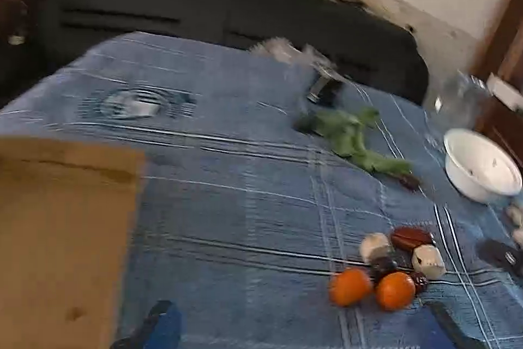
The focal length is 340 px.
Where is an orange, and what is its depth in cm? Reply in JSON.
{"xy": [353, 283], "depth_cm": 25.0}
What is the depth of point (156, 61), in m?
0.497
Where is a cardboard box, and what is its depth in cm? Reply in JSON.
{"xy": [14, 236], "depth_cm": 19.1}
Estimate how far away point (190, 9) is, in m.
1.107
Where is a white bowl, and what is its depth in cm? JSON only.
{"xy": [468, 158], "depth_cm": 51.9}
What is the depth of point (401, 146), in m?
0.531
